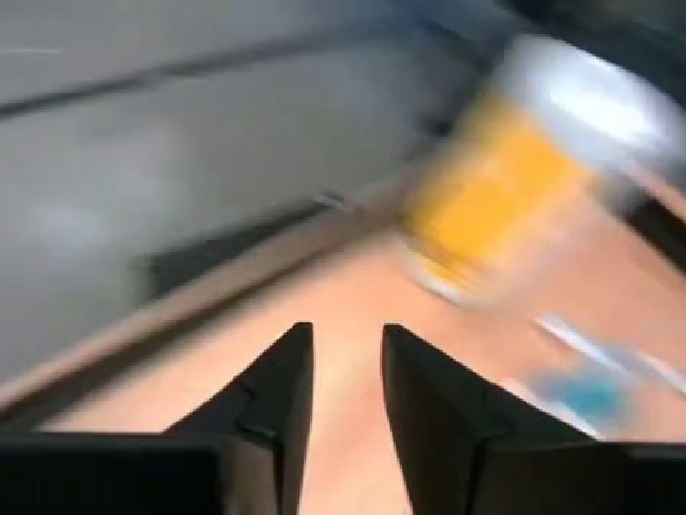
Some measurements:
Query: Next, the distance between the surface at [6, 206] and the surface at [156, 309]. A rough figure will do.
Result: Roughly 1219 millimetres.
Query: Depth reading at the surface at [27, 30]? A rough figure will do.
Result: Roughly 1637 millimetres.
Query: Checking: how far is the surface at [306, 135] from my camera right now? A rough figure will do.
Result: Roughly 1872 millimetres.
Query: Which is nearer to us in this shot, the surface at [620, 326] or the surface at [533, 492]?
Result: The surface at [533, 492].
Query: Need depth of the surface at [6, 206] from the camera. A rough figure will do.
Result: Roughly 1230 millimetres.
Query: Hey, which is nearer the camera, the surface at [578, 272] or the surface at [156, 309]?
Result: The surface at [156, 309].
